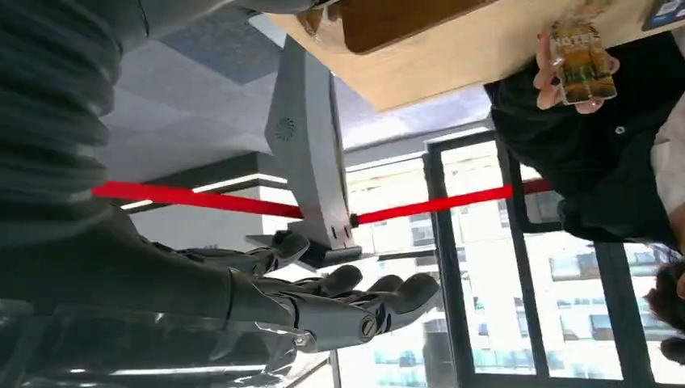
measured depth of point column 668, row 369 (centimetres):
238.0
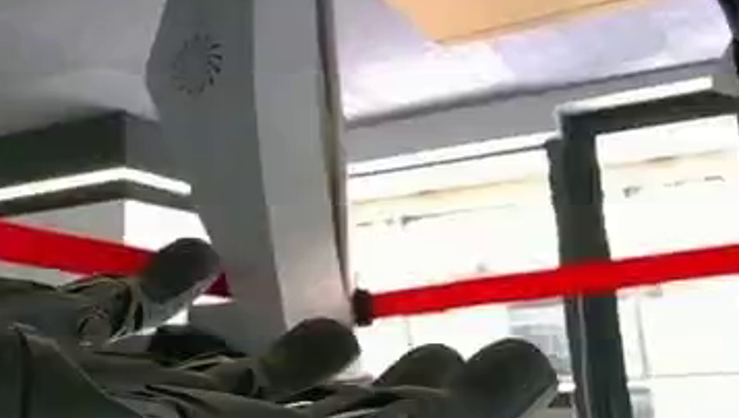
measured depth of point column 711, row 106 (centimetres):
331.2
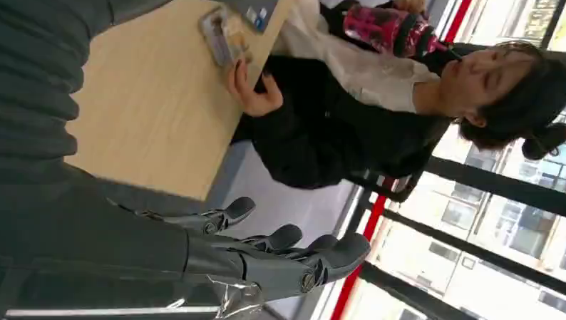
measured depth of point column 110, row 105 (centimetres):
46.1
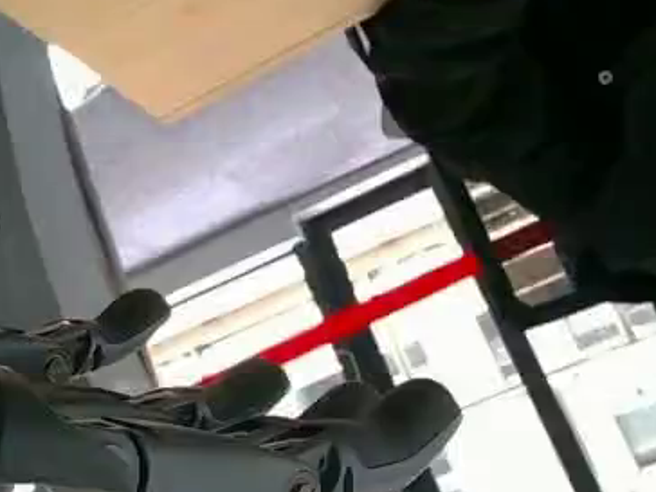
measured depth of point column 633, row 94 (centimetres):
82.4
